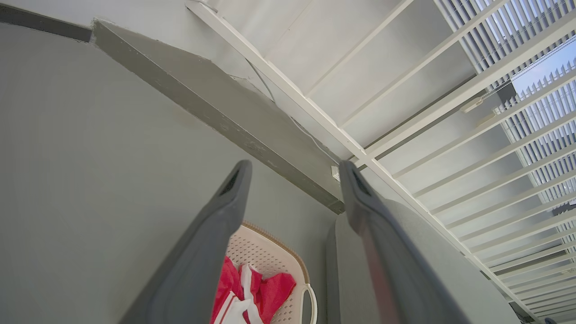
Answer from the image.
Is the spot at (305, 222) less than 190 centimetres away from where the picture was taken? Yes
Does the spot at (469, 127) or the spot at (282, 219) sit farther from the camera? The spot at (469, 127)
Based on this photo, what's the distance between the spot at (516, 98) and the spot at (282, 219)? 99.8 centimetres
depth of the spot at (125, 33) 62.6 centimetres
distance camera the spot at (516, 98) 80.4 centimetres
